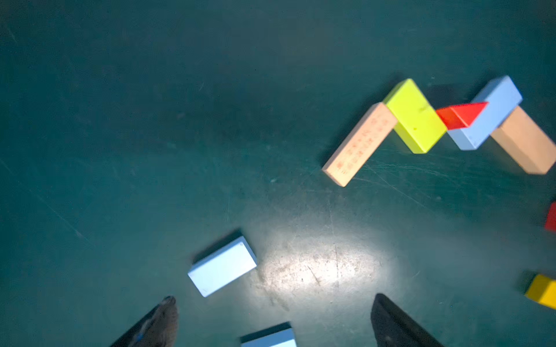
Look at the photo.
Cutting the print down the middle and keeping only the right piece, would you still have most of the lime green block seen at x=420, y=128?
Yes
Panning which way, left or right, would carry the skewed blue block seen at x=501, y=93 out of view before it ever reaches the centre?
Left
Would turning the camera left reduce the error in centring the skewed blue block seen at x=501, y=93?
No
